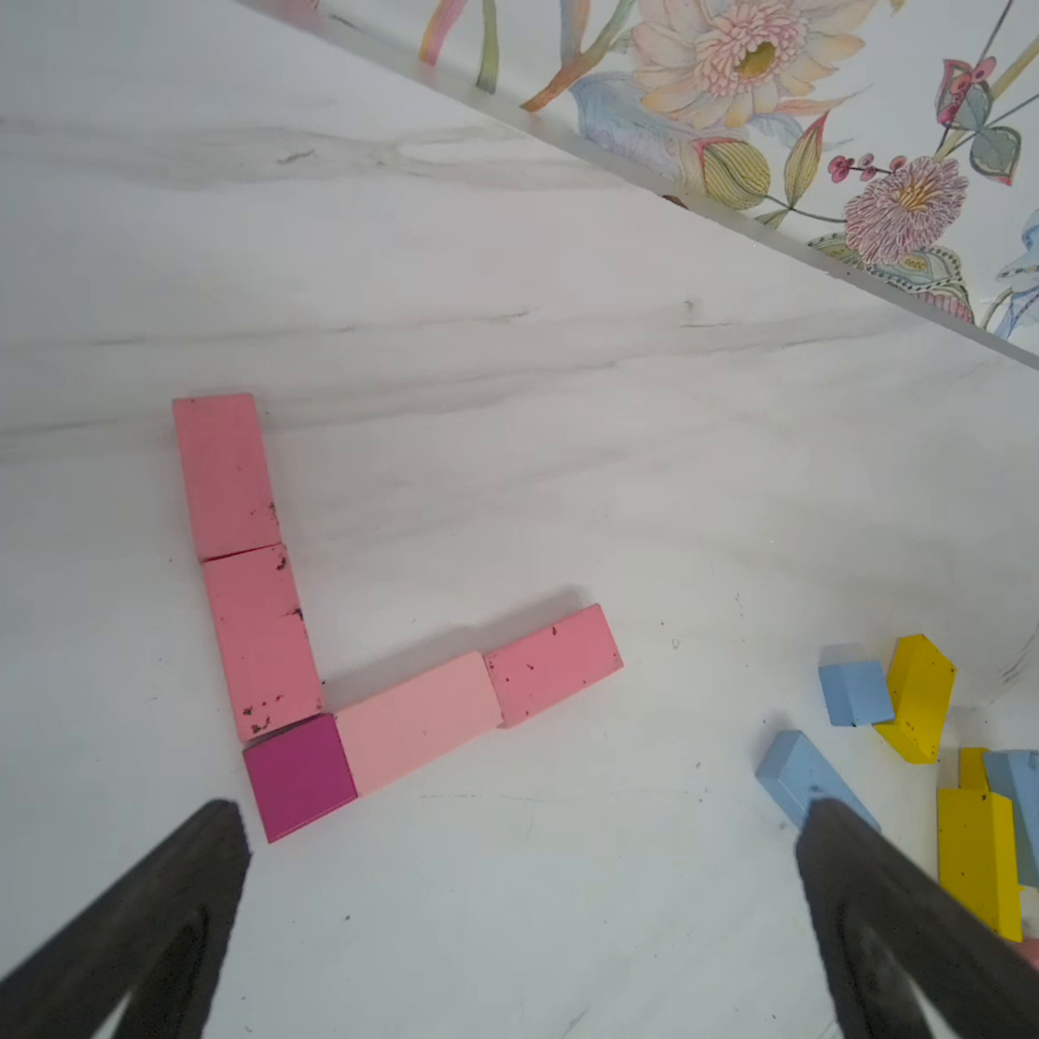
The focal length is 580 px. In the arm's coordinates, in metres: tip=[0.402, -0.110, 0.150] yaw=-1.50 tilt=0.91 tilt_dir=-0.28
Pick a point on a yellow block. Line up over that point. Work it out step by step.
Yellow block: at (923, 673)
Where the gripper would land: (380, 788)
Gap right in the image ≈ 0.293 m
Gap up in the image ≈ 0.046 m
Image right, in the arm's axes = (cos(yaw), sin(yaw)) = (cos(-1.50), sin(-1.50)) = (0.071, -0.997)
Image up, in the arm's axes = (-sin(yaw), cos(yaw)) = (0.997, 0.071)
Move = gap right · image right + gap up · image up = 0.293 · (0.071, -0.997) + 0.046 · (0.997, 0.071) = (0.067, -0.289) m
Target = tip + move = (0.402, -0.110) + (0.067, -0.289) = (0.469, -0.399) m
Length of the move = √(0.067² + (-0.289)²) = 0.297 m
Lined up already (within 0.02 m)? 0.297 ≥ 0.02, so no
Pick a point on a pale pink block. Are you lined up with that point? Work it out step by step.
Pale pink block: at (218, 430)
Where the gripper would land: (380, 788)
Gap right in the image ≈ -0.071 m
Gap up in the image ≈ 0.117 m
Image right, in the arm's axes = (cos(yaw), sin(yaw)) = (cos(-1.50), sin(-1.50)) = (0.071, -0.997)
Image up, in the arm's axes = (-sin(yaw), cos(yaw)) = (0.997, 0.071)
Move = gap right · image right + gap up · image up = -0.071 · (0.071, -0.997) + 0.117 · (0.997, 0.071) = (0.112, 0.079) m
Target = tip + move = (0.402, -0.110) + (0.112, 0.079) = (0.514, -0.031) m
Length of the move = √(0.112² + 0.079²) = 0.137 m
Lined up (within 0.02 m)? 0.137 ≥ 0.02, so no
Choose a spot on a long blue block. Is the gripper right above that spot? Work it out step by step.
Long blue block: at (1015, 770)
Where the gripper would land: (380, 788)
Gap right in the image ≈ 0.326 m
Gap up in the image ≈ 0.000 m
Image right, in the arm's axes = (cos(yaw), sin(yaw)) = (cos(-1.50), sin(-1.50)) = (0.071, -0.997)
Image up, in the arm's axes = (-sin(yaw), cos(yaw)) = (0.997, 0.071)
Move = gap right · image right + gap up · image up = 0.326 · (0.071, -0.997) + 0.000 · (0.997, 0.071) = (0.023, -0.325) m
Target = tip + move = (0.402, -0.110) + (0.023, -0.325) = (0.425, -0.435) m
Length of the move = √(0.023² + (-0.325)²) = 0.326 m
Lined up (within 0.02 m)? 0.326 ≥ 0.02, so no
